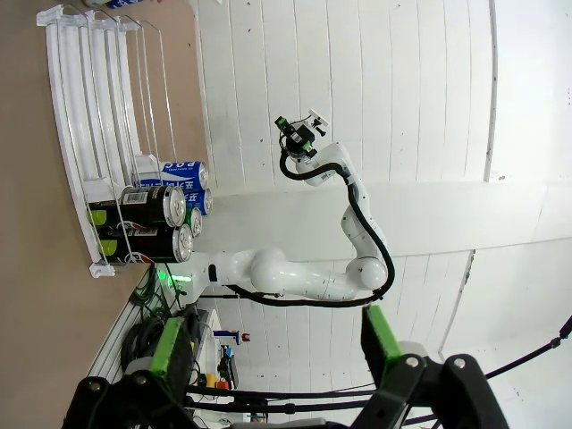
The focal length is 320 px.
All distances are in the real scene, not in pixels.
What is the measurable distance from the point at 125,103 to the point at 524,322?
3920mm

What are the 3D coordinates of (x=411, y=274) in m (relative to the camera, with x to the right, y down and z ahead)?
(1.001, 0.446, 2.385)

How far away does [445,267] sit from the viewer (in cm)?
236.7

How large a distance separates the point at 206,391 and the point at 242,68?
169.6cm

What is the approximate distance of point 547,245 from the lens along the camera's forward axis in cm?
231.7

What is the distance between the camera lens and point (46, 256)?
319 mm

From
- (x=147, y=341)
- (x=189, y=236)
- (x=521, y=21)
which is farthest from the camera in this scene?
(x=521, y=21)

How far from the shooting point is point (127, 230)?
0.410m

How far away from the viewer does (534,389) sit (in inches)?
82.93

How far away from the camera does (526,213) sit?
2.125m

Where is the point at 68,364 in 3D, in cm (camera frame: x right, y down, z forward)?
(-28.5, 19.3, 32.9)

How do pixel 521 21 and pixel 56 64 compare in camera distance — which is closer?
pixel 56 64

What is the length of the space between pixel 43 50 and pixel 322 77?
1.728 metres

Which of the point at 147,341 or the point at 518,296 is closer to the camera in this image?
the point at 147,341

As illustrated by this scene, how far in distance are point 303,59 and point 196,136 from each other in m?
1.133

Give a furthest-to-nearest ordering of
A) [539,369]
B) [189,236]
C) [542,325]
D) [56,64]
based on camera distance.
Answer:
1. [542,325]
2. [539,369]
3. [189,236]
4. [56,64]

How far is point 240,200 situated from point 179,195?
171.1 centimetres

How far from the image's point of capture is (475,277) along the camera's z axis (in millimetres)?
2441

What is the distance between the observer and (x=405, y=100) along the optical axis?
1848 mm

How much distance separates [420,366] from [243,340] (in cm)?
126.8

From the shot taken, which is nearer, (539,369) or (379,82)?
(379,82)

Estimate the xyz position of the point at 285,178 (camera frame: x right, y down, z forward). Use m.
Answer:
(0.009, -0.253, 2.052)

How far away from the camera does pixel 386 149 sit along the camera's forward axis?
197.3 cm
